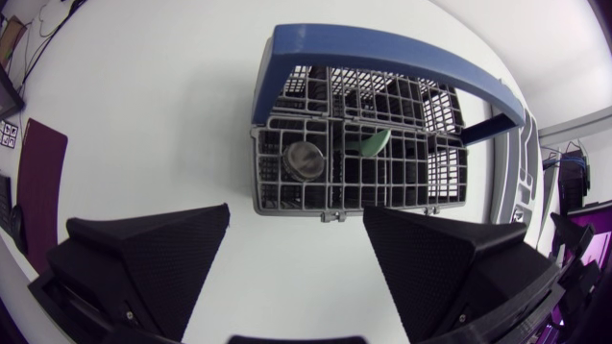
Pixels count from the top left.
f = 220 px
Relative to the camera, the spot at pixel (228, 32) sits at a depth of 10.8 inches.
Relative to the camera, the spot at pixel (343, 202) sits at a depth of 6.5 inches.
Relative to the camera, the spot at pixel (246, 270) sits at a depth of 10.1 inches.
Relative to the camera, the spot at pixel (235, 23) sits at a depth of 10.9 inches.
Relative to the camera, the spot at pixel (226, 221) sits at a depth of 4.1 inches.
Relative to the camera, the spot at pixel (292, 26) sits at a depth of 2.8 inches.
